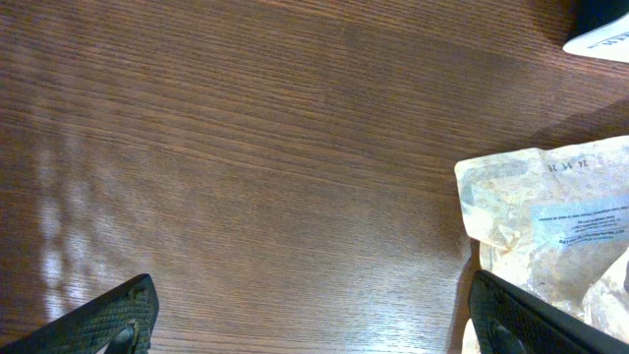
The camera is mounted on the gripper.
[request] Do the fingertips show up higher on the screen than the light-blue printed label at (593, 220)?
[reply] No.
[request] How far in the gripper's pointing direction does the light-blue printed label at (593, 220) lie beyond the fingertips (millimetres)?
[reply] 133 millimetres.
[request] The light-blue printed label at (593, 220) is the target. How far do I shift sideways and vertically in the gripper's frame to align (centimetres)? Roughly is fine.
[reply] Right by 21 centimetres; down by 6 centimetres.
